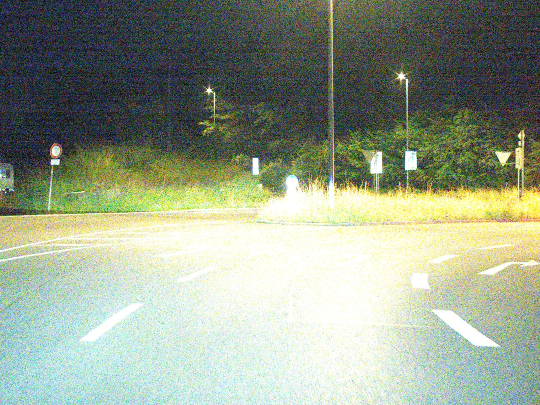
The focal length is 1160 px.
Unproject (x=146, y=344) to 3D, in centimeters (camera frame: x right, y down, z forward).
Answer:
(-111, 127, 1040)

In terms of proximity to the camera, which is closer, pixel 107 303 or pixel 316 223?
pixel 107 303

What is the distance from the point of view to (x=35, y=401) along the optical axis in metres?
7.74

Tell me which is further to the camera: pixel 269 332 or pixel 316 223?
pixel 316 223

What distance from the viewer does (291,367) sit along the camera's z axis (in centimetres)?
933

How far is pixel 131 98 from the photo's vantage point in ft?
225

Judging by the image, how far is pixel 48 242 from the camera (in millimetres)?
24435

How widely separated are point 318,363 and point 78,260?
34.8 ft

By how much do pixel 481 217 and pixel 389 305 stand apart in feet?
96.5

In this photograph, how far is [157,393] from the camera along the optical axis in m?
8.15

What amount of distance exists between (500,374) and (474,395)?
0.95m

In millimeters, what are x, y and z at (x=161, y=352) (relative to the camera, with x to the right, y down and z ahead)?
(-945, 1302, 10058)

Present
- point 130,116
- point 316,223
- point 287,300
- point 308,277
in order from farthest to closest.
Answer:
1. point 130,116
2. point 316,223
3. point 308,277
4. point 287,300

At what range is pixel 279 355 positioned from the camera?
10.00 meters

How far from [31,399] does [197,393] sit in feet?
3.81

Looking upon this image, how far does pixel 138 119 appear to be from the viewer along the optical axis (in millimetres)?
59969

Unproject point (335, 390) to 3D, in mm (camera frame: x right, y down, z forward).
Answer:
(477, 1364, 8431)

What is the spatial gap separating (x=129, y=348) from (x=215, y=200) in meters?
41.0

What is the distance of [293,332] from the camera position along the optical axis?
11553 mm

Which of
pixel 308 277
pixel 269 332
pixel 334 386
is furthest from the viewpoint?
pixel 308 277

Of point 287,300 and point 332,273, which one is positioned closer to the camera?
point 287,300

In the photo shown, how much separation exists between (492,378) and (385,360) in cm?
109

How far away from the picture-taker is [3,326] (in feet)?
37.2
